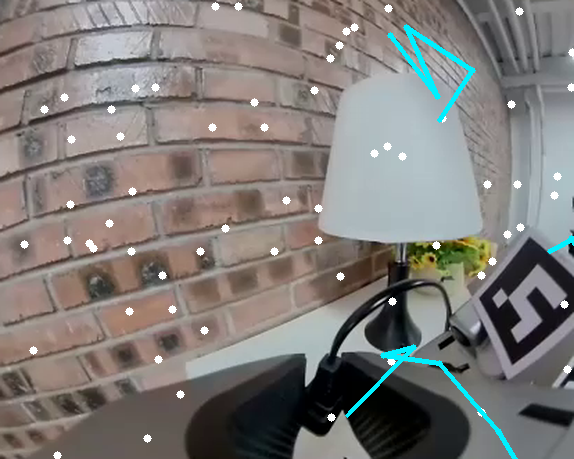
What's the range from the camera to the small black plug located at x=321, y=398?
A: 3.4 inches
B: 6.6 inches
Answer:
A: 3.4 inches
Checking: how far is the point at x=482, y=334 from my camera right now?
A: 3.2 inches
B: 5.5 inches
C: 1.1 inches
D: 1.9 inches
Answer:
A: 3.2 inches
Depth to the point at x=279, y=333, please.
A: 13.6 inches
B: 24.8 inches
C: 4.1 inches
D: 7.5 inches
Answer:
A: 13.6 inches
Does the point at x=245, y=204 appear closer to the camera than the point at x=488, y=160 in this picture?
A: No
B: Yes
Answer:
B: Yes
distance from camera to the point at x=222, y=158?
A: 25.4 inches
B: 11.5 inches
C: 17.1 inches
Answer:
B: 11.5 inches
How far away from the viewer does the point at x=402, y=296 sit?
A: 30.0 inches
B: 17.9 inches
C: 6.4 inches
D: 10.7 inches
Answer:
D: 10.7 inches
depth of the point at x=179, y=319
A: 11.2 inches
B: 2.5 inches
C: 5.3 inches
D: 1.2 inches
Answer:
A: 11.2 inches
